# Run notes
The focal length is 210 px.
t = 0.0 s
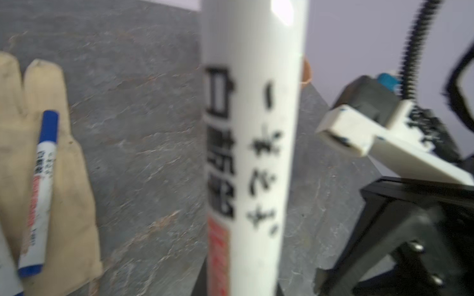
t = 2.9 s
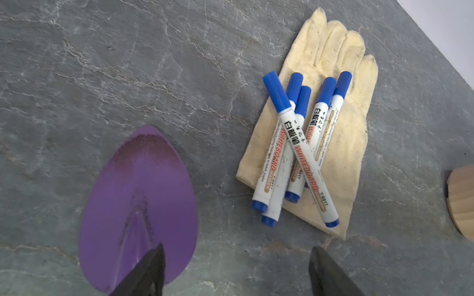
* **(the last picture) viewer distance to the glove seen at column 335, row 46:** 26.5 cm
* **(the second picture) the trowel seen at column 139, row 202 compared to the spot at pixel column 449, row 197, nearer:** the trowel seen at column 139, row 202
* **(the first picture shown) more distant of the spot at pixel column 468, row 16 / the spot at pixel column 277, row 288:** the spot at pixel column 468, row 16
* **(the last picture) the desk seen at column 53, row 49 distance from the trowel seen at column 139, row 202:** 11.8 cm
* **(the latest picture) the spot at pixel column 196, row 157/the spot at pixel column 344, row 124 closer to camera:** the spot at pixel column 196, row 157
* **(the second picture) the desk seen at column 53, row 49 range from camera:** 14.5 cm
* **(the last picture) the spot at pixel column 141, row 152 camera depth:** 15.2 cm
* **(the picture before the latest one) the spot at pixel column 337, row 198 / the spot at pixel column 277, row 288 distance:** 37.7 cm
